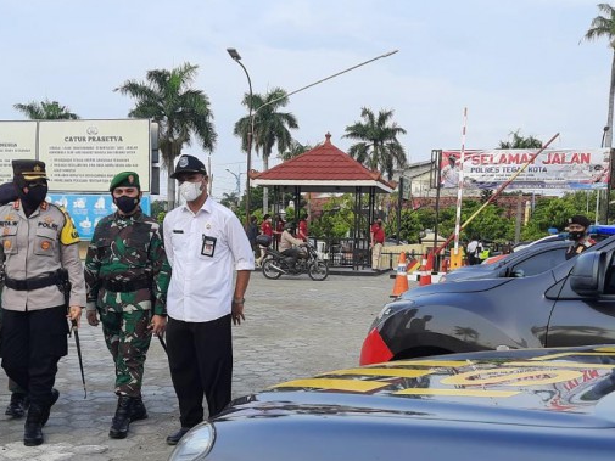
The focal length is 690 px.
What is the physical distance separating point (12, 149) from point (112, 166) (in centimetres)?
347

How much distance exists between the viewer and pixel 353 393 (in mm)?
1683

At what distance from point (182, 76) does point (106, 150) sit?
676 inches

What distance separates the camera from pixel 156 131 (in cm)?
2130

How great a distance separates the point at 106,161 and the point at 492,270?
15.0 meters

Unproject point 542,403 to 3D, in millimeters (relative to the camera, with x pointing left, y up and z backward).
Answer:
(-494, -365, -1481)

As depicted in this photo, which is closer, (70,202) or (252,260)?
(252,260)

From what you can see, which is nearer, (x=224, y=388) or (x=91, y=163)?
(x=224, y=388)

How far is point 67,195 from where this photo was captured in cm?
2083

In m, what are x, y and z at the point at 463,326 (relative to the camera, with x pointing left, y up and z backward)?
(-0.78, -0.48, -3.51)

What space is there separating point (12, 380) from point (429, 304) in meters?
2.96

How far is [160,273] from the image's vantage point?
4568 mm

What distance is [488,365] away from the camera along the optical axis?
2053 mm

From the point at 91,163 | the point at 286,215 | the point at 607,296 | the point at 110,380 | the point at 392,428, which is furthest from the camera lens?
the point at 286,215

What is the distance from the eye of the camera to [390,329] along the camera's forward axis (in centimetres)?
381

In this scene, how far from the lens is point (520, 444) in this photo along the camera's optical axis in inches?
49.4

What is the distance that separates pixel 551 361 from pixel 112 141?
66.5 ft

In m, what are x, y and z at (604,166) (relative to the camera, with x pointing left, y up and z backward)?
(-8.99, 1.96, -21.47)

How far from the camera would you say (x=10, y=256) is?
435 centimetres

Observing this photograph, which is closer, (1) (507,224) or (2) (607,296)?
(2) (607,296)

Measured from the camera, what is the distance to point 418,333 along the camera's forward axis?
367 cm

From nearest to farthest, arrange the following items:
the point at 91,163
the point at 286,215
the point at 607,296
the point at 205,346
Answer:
the point at 607,296 → the point at 205,346 → the point at 91,163 → the point at 286,215

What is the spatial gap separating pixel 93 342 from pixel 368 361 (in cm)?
511
